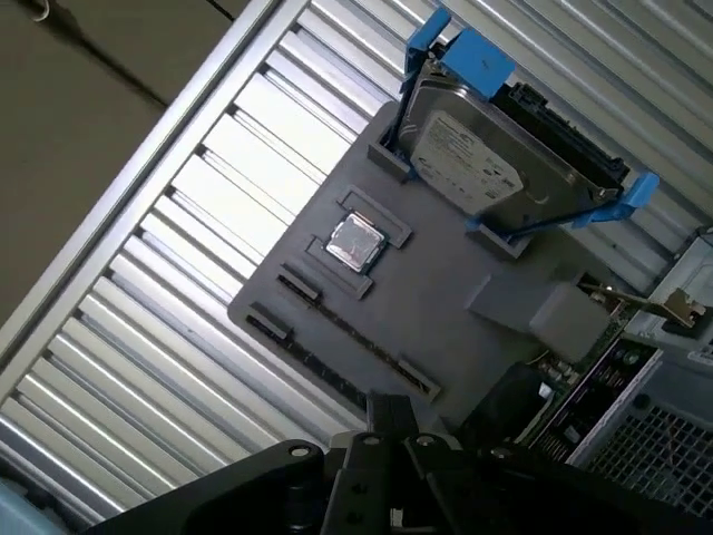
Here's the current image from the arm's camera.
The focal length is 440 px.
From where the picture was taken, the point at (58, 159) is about 44.5 in away.
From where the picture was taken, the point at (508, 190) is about 9.2 in away.
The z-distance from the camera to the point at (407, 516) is 4.3 in.
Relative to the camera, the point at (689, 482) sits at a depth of 8.3 in.
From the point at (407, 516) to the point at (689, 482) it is 7.3 in.
